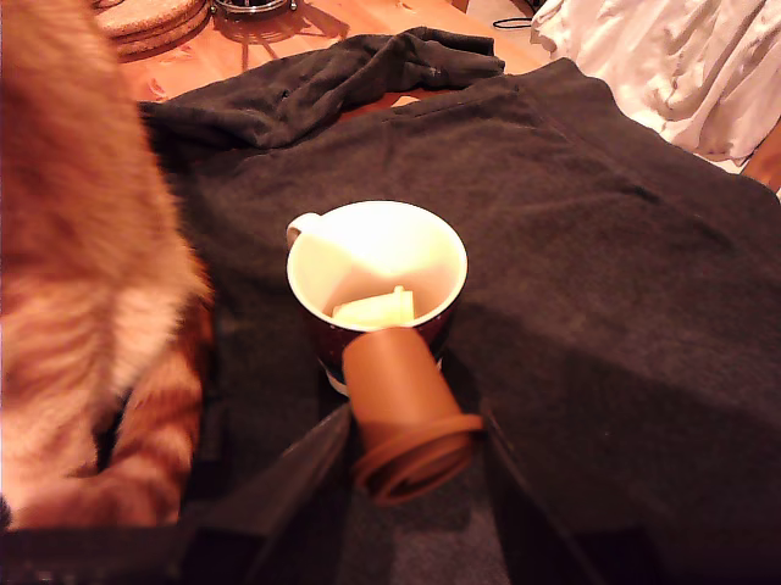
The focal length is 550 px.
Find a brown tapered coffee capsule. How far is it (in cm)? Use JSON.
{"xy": [405, 408], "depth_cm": 11.8}
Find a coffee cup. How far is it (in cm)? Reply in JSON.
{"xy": [320, 261], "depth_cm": 26.9}
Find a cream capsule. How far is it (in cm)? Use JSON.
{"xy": [377, 307], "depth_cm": 27.1}
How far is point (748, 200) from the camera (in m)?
0.38
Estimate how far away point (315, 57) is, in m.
0.48
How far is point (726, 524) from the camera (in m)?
0.25
